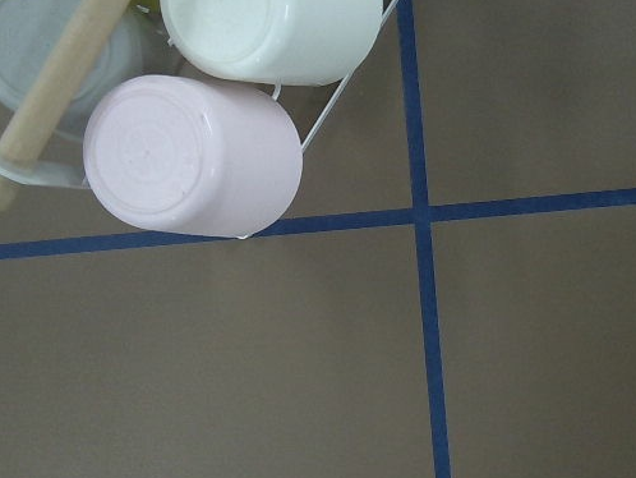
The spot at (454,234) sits 37.1 cm from the camera.
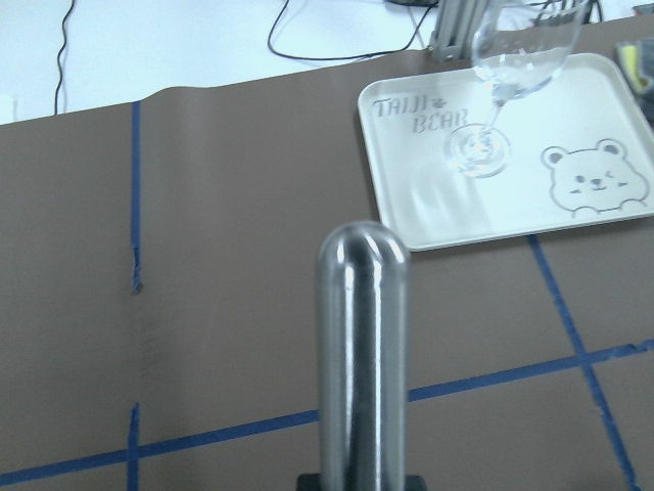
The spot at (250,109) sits 56.4 cm from the camera.
